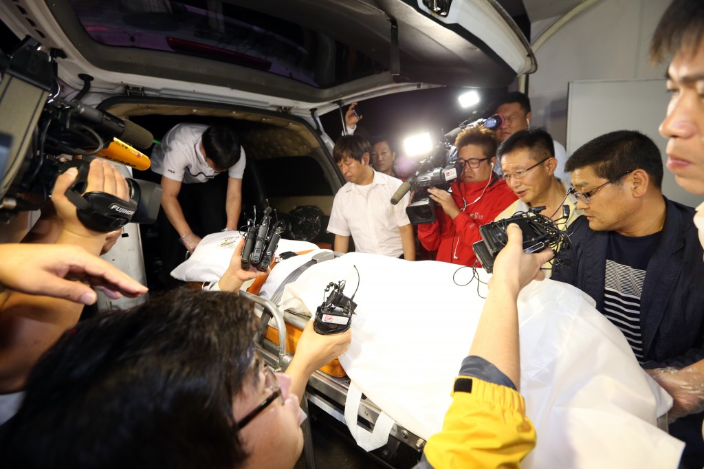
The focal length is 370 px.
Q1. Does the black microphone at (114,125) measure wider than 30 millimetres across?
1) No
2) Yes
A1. 2) Yes

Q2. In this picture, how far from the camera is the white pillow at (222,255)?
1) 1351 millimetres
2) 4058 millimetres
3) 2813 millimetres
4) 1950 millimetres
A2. 1) 1351 millimetres

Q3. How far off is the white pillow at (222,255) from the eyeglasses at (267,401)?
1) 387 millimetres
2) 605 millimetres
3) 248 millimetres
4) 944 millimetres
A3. 4) 944 millimetres

